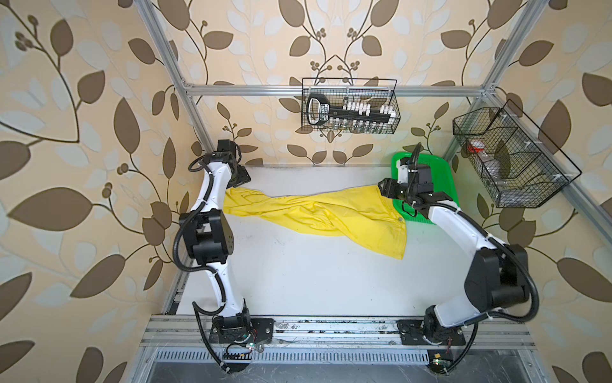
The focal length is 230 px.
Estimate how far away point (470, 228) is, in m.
0.521
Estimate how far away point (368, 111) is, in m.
0.831
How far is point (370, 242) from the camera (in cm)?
93.7
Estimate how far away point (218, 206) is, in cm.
56.4
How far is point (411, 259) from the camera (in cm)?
92.3
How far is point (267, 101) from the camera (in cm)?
98.6
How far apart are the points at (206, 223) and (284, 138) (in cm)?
67.1
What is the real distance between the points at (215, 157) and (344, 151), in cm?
69.7
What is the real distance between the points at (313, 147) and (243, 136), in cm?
34.4
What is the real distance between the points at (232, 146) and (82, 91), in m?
0.366
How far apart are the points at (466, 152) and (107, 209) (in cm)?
112.8
